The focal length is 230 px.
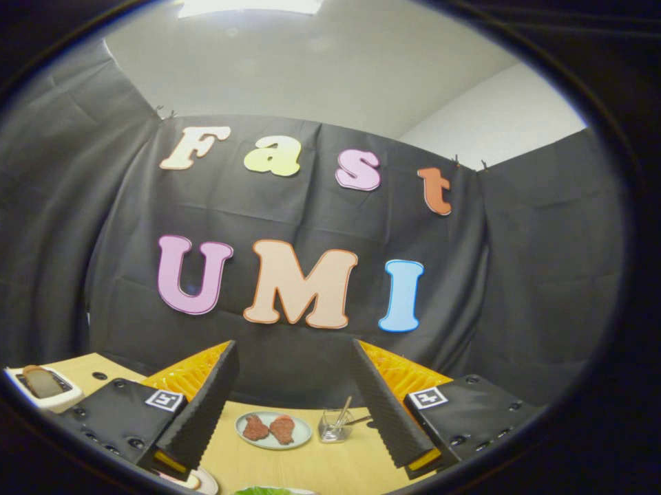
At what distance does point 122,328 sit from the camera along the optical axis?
51.3cm

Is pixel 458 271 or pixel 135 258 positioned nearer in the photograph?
pixel 135 258

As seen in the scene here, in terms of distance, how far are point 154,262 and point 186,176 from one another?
0.406 meters

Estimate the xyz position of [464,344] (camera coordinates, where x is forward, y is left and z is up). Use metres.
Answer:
(0.715, -0.561, -0.432)

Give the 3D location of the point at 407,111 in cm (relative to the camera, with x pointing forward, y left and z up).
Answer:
(152.2, -71.6, 133.9)

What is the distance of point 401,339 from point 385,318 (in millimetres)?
118

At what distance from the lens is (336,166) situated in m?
0.824

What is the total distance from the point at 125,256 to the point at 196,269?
329 mm

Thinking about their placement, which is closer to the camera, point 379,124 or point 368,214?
point 368,214

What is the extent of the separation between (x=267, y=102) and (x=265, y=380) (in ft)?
6.807

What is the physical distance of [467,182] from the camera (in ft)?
3.144

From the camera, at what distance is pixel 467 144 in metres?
1.098

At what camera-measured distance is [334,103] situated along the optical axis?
149.3cm

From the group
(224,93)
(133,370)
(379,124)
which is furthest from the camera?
(379,124)

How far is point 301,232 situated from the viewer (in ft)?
2.428

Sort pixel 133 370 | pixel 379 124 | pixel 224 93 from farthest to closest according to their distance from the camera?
pixel 379 124 → pixel 224 93 → pixel 133 370

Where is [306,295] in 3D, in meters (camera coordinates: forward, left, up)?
(0.692, 0.073, -0.175)

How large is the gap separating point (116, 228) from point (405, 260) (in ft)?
3.713

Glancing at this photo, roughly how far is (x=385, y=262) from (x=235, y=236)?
518 mm

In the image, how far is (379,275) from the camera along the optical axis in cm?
75.2

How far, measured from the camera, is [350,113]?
161.3 centimetres

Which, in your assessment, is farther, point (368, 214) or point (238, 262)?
point (368, 214)

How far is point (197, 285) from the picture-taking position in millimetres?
649
